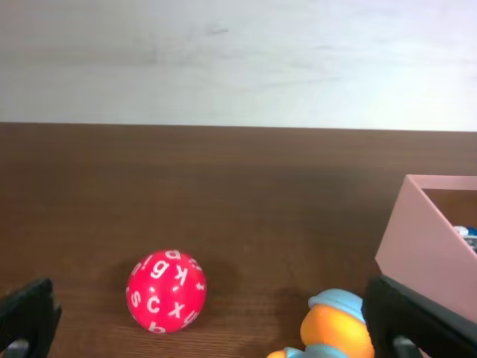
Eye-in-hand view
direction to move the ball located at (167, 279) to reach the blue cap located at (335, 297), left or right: right
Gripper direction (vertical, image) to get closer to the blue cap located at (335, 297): down.
